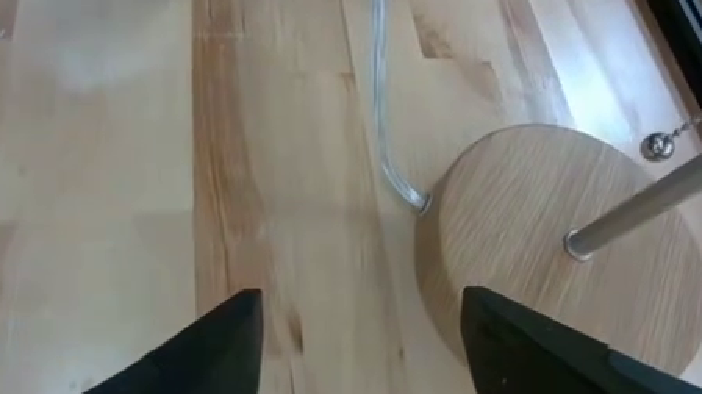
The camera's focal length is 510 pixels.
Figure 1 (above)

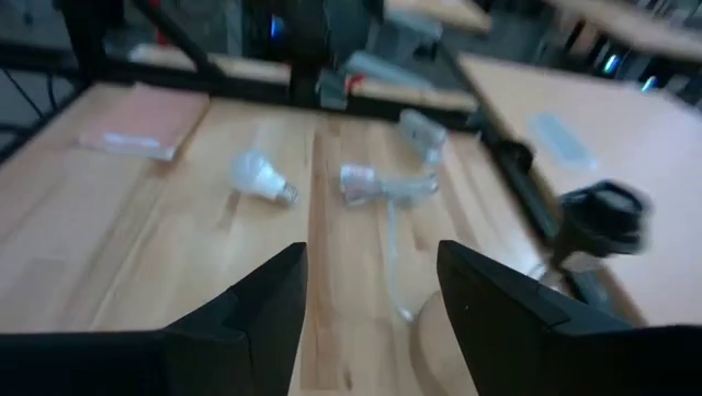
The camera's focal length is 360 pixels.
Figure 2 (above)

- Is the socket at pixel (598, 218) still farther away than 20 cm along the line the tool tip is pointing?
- No
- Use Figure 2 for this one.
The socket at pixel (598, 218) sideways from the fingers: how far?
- Probably 14.0 cm to the right.
